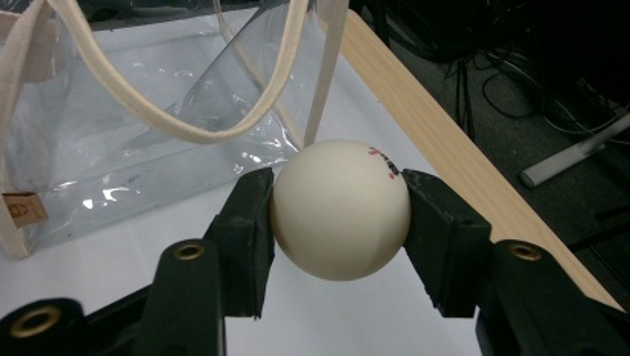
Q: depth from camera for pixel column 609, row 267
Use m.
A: Depth: 1.132 m.
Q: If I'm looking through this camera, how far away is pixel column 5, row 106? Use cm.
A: Roughly 15.9 cm from the viewpoint.
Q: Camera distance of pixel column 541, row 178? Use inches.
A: 47.7 in or so.
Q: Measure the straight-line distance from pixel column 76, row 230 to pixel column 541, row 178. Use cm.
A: Looks like 138.6 cm.
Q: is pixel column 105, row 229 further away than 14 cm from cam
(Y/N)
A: Y
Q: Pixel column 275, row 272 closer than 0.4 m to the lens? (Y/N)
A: Y
